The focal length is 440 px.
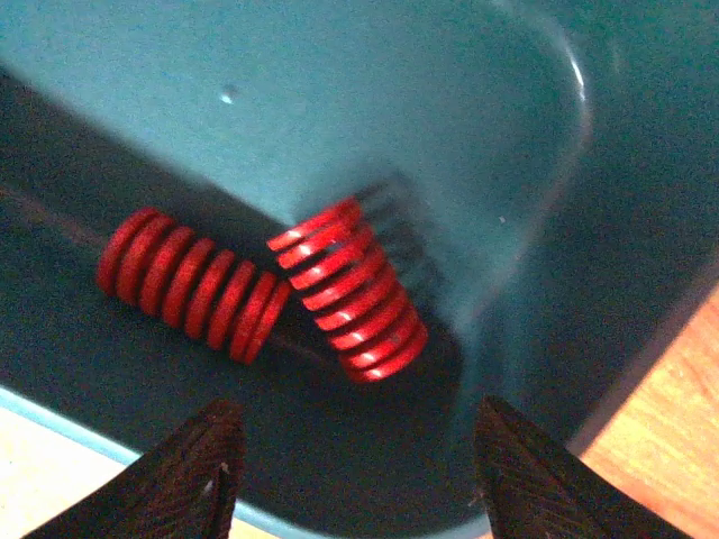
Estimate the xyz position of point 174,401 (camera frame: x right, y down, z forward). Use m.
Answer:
(-0.048, 0.036, 0.116)

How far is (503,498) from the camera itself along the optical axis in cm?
8.0

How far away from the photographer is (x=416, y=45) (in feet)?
0.45

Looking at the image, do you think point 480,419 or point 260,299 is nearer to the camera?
point 480,419

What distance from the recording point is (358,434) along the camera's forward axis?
13.8 cm

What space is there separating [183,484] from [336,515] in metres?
0.06

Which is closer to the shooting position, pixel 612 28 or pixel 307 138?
pixel 612 28

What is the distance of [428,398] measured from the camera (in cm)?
14.8

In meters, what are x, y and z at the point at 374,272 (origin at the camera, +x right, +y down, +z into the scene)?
(0.006, 0.002, 0.131)

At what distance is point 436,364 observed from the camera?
6.15 inches

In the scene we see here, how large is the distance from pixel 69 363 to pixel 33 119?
0.289 feet

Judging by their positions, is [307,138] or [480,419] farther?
[307,138]

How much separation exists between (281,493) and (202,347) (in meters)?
0.05

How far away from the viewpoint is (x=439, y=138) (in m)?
0.14

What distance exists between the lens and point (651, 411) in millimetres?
167

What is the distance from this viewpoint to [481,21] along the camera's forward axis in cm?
13.4

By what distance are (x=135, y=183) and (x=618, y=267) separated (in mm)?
148

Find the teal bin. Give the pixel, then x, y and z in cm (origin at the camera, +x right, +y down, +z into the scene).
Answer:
[371,101], at (0.5, -5.3, 14.0)
